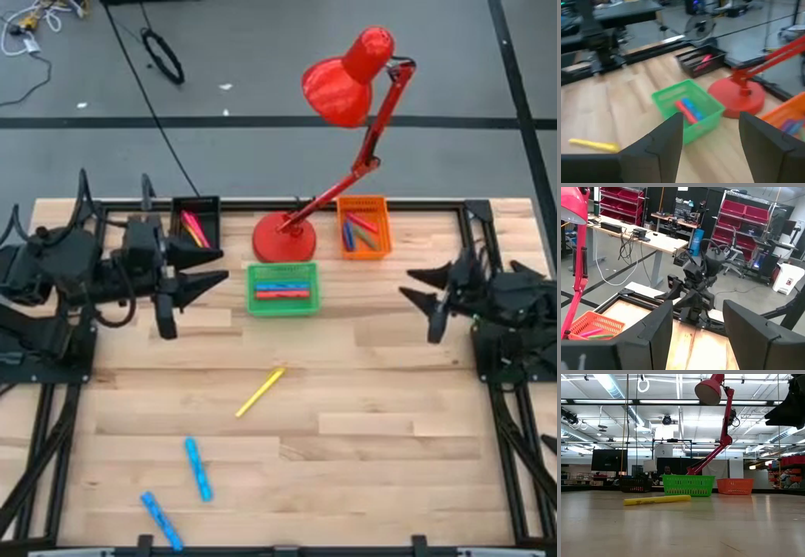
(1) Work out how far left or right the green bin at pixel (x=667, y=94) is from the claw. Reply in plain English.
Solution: With respect to the gripper tips, the lateral displacement of the green bin at pixel (x=667, y=94) is 8.4 centimetres left.
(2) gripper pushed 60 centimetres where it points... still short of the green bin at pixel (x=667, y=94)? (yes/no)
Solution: No
